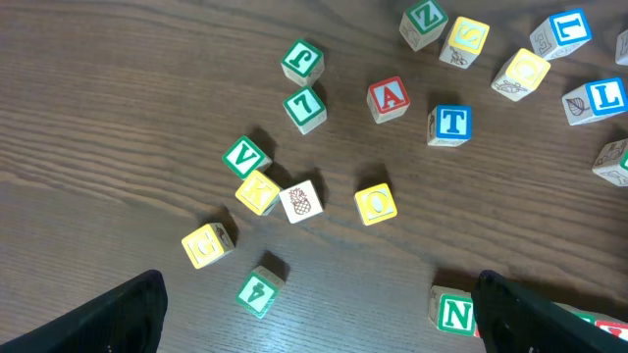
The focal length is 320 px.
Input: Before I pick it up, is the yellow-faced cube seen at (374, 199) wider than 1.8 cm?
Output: Yes
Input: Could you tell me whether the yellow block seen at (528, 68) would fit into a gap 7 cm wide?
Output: Yes
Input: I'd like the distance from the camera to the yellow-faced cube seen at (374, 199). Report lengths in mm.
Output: 275 mm
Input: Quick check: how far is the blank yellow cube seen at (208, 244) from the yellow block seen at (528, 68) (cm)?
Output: 32.2 cm
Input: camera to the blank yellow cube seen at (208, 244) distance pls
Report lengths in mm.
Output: 281 mm
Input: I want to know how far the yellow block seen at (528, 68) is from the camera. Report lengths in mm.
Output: 279 mm
